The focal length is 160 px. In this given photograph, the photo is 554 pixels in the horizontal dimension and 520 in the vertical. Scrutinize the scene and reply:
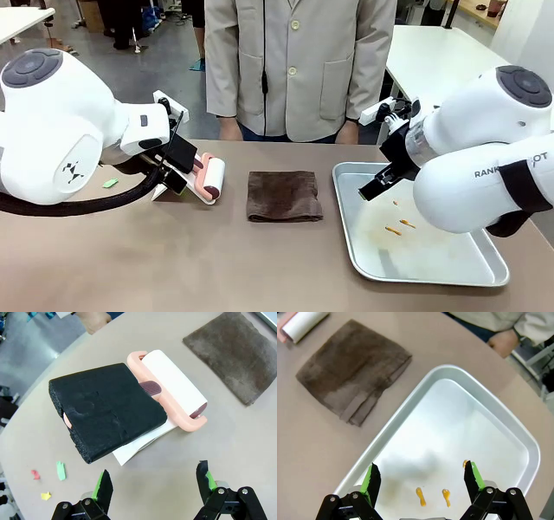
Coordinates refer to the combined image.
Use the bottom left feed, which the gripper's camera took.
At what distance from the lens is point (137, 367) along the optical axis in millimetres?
197

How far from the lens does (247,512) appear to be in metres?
0.060

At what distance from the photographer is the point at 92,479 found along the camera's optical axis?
0.248 metres

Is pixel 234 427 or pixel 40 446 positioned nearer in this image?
pixel 234 427

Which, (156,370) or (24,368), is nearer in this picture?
(156,370)

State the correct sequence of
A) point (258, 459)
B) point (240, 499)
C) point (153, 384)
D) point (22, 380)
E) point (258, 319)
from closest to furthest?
point (240, 499)
point (153, 384)
point (258, 459)
point (258, 319)
point (22, 380)

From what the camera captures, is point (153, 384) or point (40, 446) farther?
point (40, 446)

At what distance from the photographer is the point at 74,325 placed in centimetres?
115.8

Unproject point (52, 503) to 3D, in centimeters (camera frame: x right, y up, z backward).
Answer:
(-17.9, -17.5, -25.5)

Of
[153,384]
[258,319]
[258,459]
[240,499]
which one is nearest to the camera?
[240,499]

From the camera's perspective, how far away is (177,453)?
23.1 cm

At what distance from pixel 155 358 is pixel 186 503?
0.221m

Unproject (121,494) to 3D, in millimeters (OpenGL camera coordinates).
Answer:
(-29, -125, -235)

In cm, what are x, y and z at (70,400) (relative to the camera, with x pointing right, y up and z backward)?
(-5.6, 1.5, -11.9)

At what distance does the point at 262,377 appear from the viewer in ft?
0.693

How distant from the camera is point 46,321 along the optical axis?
1.264m

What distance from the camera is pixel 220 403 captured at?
0.756ft

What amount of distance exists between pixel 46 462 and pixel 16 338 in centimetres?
205.0

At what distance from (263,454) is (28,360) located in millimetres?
1767

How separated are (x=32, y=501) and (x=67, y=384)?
1.047 feet

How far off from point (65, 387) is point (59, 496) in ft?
0.794

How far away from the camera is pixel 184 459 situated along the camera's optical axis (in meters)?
0.227

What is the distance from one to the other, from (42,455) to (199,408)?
0.993ft
